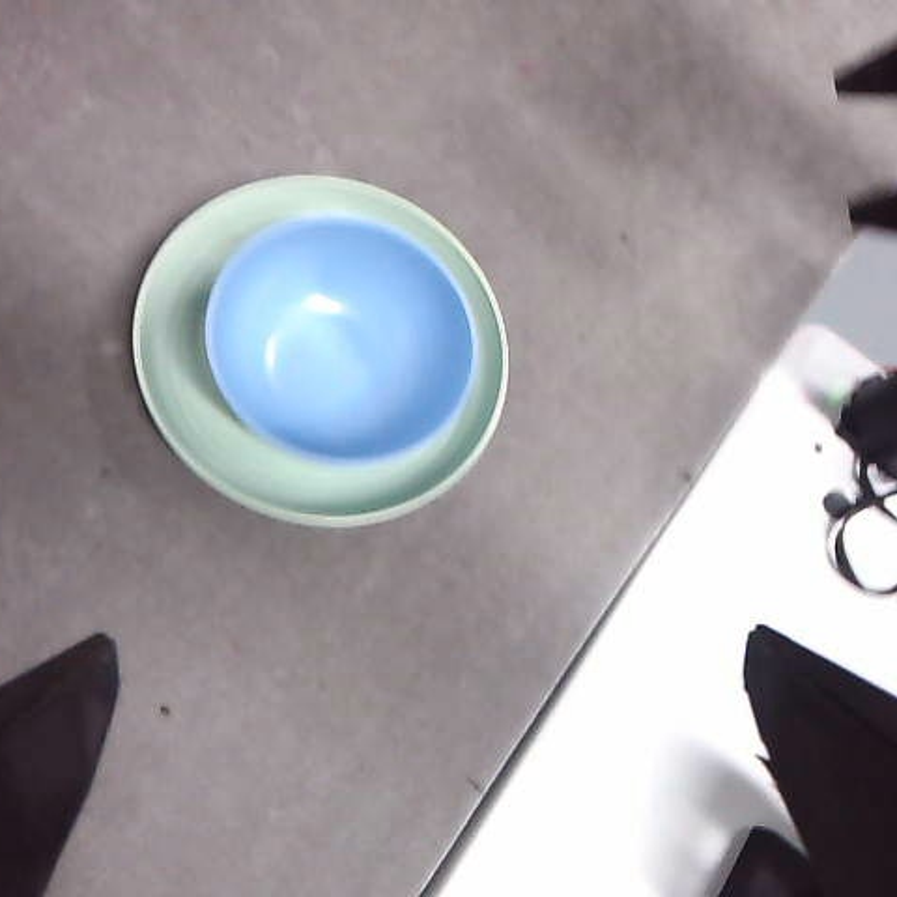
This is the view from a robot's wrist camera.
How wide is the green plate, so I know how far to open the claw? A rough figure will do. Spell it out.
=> eight inches
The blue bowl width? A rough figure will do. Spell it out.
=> five inches
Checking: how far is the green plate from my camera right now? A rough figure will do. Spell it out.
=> eighteen inches
